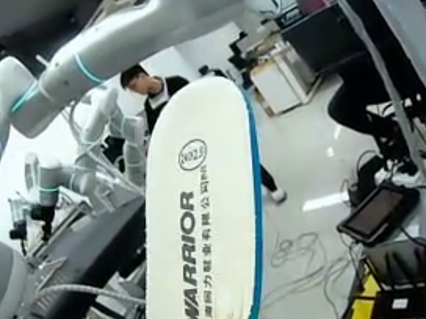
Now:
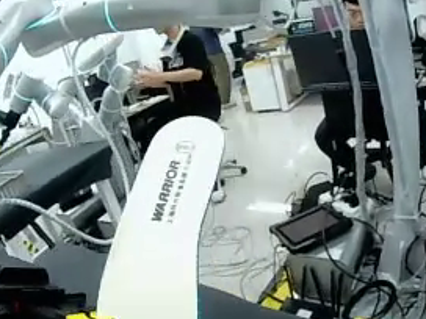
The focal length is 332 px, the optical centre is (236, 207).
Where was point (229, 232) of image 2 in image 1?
[295, 243]
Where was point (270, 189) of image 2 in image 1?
[321, 184]
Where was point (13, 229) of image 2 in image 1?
[75, 316]
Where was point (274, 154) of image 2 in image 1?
[312, 148]
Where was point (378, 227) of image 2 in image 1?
out of view
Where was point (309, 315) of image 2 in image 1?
[405, 303]
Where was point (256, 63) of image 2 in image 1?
[261, 67]
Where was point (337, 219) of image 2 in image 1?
[402, 194]
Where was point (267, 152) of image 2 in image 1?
[303, 149]
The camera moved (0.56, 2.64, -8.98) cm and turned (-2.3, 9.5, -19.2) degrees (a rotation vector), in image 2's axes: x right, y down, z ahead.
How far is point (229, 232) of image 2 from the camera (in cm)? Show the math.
Match in image 1: (295, 243)
Lens distortion: small
With the camera's turn undone = (295, 243) rotated by (2.3, -9.5, 19.2) degrees = (228, 237)
Parallax in y = 237 - 232 = 5 px, too small to triangulate
Depth ≈ 196.2 cm
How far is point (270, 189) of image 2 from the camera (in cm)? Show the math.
Match in image 1: (321, 184)
Lens distortion: small
With the camera's turn undone = (321, 184) rotated by (2.3, -9.5, 19.2) degrees = (270, 191)
Parallax in y = 191 - 189 = 2 px, too small to triangulate
Depth ≈ 230.7 cm
